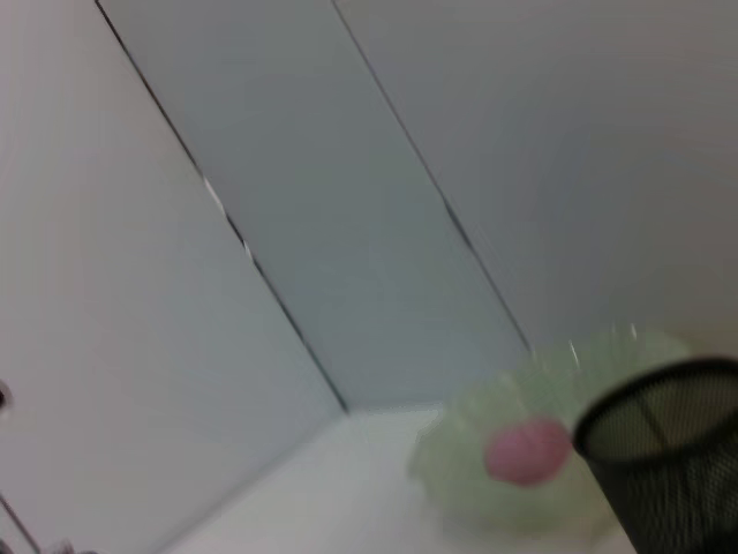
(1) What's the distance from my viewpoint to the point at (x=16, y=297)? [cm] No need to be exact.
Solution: 81
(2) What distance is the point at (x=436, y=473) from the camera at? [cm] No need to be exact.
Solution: 52
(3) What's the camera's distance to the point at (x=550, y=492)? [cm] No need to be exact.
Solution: 47
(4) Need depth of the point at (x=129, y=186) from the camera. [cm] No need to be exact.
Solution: 89
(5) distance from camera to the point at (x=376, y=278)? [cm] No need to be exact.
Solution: 77
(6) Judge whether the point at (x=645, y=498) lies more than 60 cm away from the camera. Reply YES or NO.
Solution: NO
